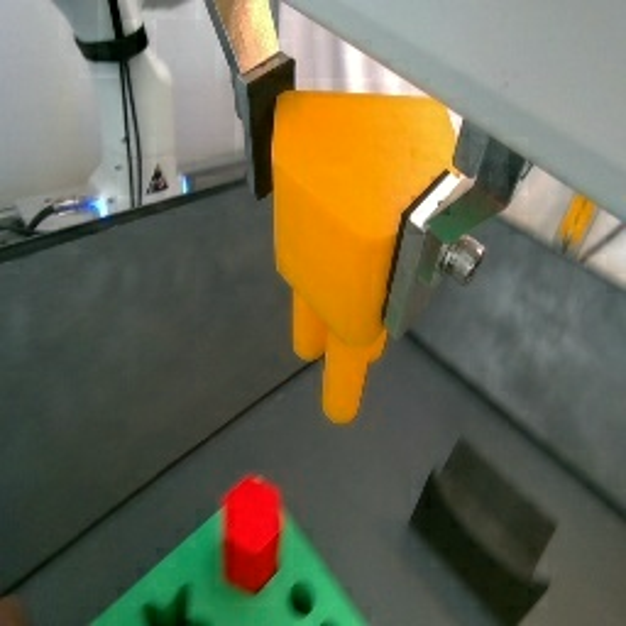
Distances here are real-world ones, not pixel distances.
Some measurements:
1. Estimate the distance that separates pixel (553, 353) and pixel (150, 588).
556 mm
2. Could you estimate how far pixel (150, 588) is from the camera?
306 mm
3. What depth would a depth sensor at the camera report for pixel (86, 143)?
781 mm
